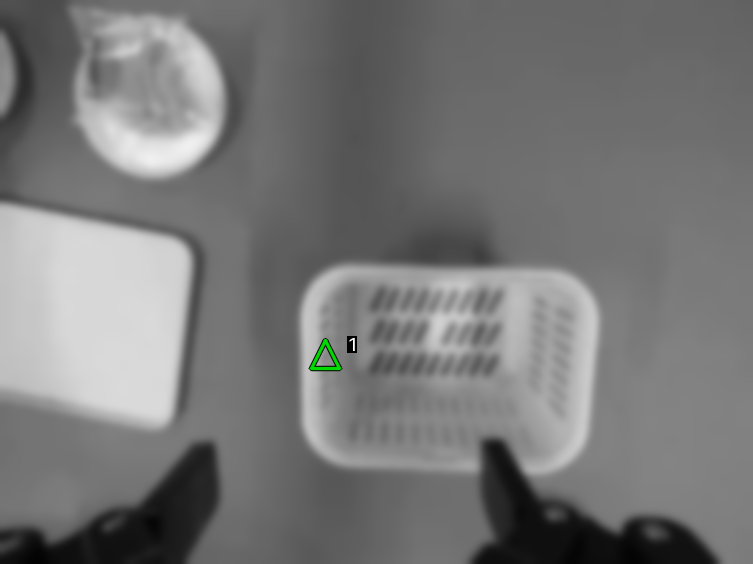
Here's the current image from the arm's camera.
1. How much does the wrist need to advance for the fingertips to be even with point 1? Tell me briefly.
Along the gripper's pointing direction, point 1 lies ahead of the fingertips by 32.1 centimetres.
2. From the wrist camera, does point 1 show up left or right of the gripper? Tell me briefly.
To reach point 1, the hand has to go left.
